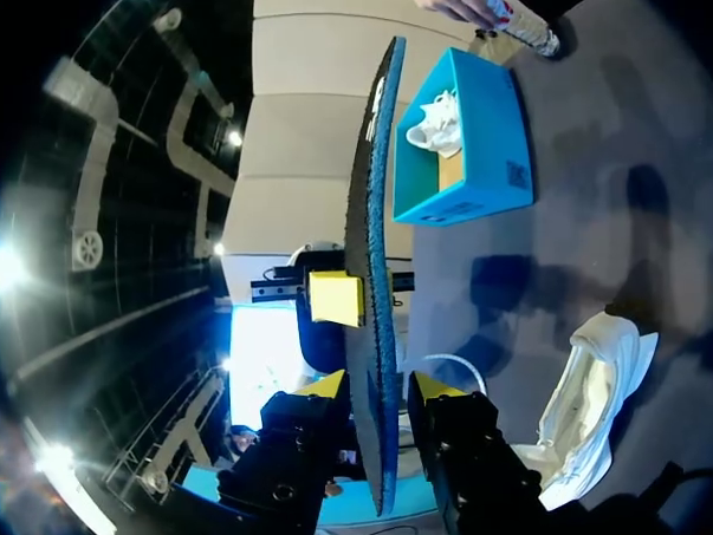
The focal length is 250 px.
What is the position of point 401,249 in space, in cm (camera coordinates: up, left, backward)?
(13.5, -33.6, -184.8)

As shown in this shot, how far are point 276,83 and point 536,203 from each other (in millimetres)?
2258

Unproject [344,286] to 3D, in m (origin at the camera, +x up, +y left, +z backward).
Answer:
(-0.008, 0.005, -0.105)

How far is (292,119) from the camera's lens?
1823 mm

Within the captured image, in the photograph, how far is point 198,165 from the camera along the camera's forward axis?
3880 millimetres

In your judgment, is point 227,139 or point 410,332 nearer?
point 410,332

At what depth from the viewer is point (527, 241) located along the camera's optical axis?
0.34 m

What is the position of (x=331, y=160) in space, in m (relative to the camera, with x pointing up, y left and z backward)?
(0.880, 0.216, -1.902)

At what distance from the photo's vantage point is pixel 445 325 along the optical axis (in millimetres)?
624

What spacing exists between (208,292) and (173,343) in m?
1.50

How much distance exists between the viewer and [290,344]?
177.8 cm

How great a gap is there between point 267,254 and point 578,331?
1.78 m

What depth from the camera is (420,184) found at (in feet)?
2.18

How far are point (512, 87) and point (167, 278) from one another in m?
5.14

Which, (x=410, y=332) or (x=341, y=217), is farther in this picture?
(x=341, y=217)

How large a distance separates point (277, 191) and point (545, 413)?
6.632 ft

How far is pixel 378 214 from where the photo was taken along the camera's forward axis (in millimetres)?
81

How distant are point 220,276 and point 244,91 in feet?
13.50

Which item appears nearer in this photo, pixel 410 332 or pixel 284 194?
pixel 410 332

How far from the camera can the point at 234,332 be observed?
172.1 cm

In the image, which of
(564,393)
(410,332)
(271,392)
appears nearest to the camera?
(564,393)

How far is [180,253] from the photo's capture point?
13.016ft

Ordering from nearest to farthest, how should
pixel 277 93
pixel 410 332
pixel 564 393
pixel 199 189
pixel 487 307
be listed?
pixel 564 393, pixel 487 307, pixel 410 332, pixel 277 93, pixel 199 189
